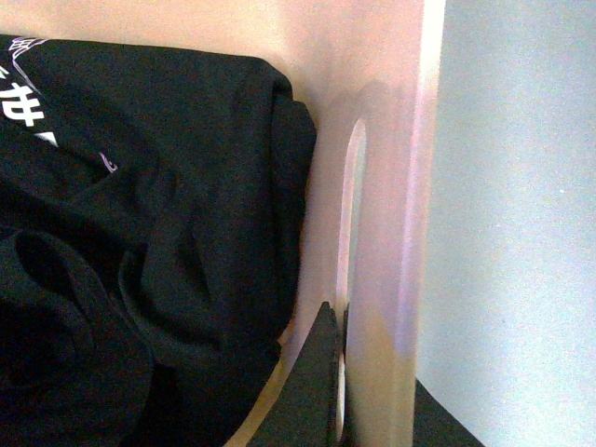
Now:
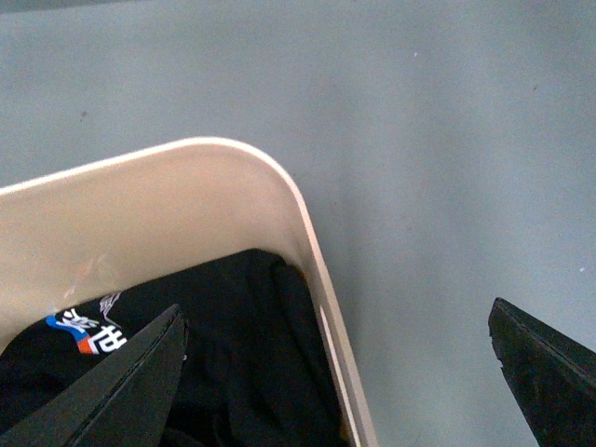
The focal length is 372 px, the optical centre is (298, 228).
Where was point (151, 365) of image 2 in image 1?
on the gripper
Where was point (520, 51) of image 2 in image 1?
out of view
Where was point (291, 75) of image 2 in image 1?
out of view
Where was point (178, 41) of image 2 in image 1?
out of view
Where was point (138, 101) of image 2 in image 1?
out of view
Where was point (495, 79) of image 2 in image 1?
out of view
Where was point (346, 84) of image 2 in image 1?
out of view
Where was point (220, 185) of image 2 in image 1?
out of view
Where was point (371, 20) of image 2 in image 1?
out of view
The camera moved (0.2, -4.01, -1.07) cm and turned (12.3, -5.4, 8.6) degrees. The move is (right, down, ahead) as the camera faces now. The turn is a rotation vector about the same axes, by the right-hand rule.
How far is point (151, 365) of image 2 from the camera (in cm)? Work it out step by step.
Same point in image 1: it moves with the camera, so can't triangulate
Depth ≈ 8.1 cm
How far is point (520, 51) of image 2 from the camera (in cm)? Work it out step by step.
Same point in image 1: out of view, so can't triangulate
Depth ≈ 46.2 cm
